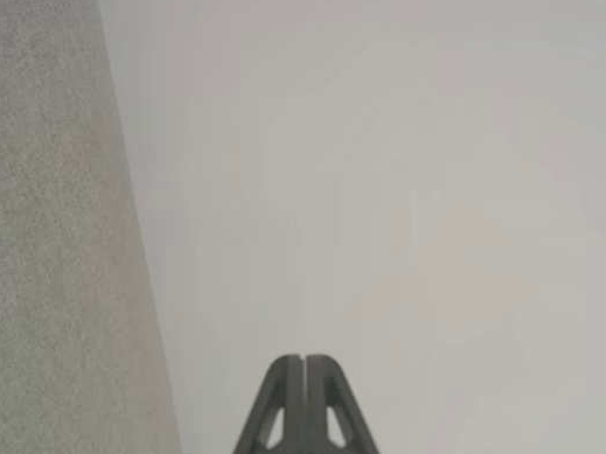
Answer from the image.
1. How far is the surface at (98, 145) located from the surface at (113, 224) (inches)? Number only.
2
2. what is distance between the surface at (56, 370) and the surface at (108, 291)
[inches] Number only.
3
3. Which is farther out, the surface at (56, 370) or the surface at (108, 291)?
surface at (108, 291)
